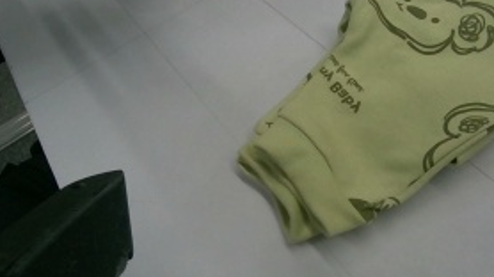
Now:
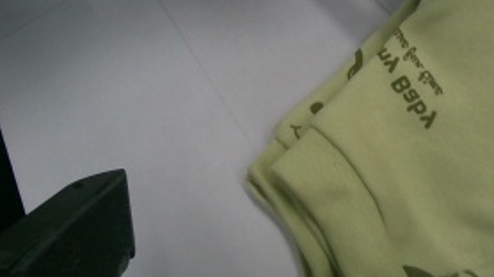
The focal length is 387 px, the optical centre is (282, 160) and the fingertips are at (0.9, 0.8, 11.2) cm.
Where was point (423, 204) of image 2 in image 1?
[358, 159]
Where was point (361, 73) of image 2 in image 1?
[310, 83]
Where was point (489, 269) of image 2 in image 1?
[404, 194]
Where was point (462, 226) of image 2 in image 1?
[384, 170]
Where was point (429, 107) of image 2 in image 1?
[355, 99]
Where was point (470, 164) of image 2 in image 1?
[385, 131]
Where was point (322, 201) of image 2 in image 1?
[289, 159]
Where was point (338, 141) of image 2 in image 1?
[297, 122]
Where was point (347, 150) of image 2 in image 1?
[303, 127]
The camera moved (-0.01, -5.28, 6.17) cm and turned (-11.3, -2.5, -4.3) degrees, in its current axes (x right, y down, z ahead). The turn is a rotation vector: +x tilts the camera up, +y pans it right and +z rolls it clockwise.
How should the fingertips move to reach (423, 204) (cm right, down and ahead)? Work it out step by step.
Same point in image 1: (358, 159)
Lens distortion: small
With the camera's turn undone = (358, 159) rotated by (11.3, 2.5, 4.3) degrees = (380, 88)
Shift in y = 88 - 204 = -116 px
Pixels from centre = 88 - 160 = -72 px
Depth = (focal length * move down - pixels from centre * move ahead) / shift = (387 * (-5.28) - (-72) * 6.17) / (-116) = (-2043.36 - (-444.24)) / (-116) = -1599.12 / (-116) = 13.8 cm
Right of the camera = (x - centre x) * depth / focal length = (423 - 282) * 13.8 / 387 = 5.0 cm
Down from the camera = (y - centre y) * depth / focal length = (204 - 160) * 13.8 / 387 = 1.6 cm
From the fingertips = (right, down, depth) - fingertips = (5.0, 1.6, 13.8) - (0.9, 0.8, 11.2) = (4.1, 0.8, 2.6) cm
Would closing now pinch that exact spot? no
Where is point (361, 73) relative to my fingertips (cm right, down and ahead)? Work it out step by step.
Same point in image 1: (310, 83)
Lens distortion: small
With the camera's turn undone = (310, 83) rotated by (11.3, 2.5, 4.3) degrees = (338, 2)
Shift in y = 2 - 73 = -71 px
Pixels from centre = 2 - 160 = -158 px
Depth = (focal length * move down - pixels from centre * move ahead) / shift = (387 * (-5.28) - (-158) * 6.17) / (-71) = (-2043.36 - (-974.86)) / (-71) = -1068.5 / (-71) = 15.0 cm
Right of the camera = (x - centre x) * depth / focal length = (361 - 282) * 15.0 / 387 = 3.1 cm
Down from the camera = (y - centre y) * depth / focal length = (73 - 160) * 15.0 / 387 = -3.4 cm
From the fingertips = (right, down, depth) - fingertips = (3.1, -3.4, 15.0) - (0.9, 0.8, 11.2) = (2.2, -4.2, 3.8) cm
Would closing now pinch that exact spot? no
